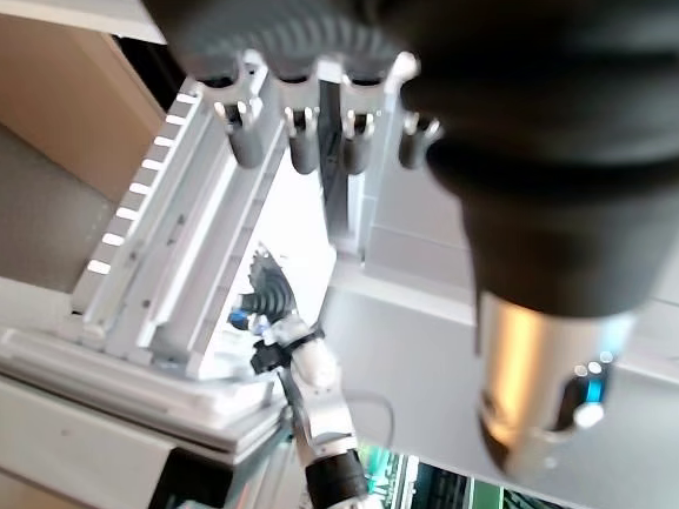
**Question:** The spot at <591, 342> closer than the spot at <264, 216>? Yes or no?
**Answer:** yes

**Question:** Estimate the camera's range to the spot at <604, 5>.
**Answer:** roughly 4.4 centimetres

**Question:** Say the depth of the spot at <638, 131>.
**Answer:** roughly 5.1 centimetres

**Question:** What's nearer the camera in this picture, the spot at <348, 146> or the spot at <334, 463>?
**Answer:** the spot at <348, 146>

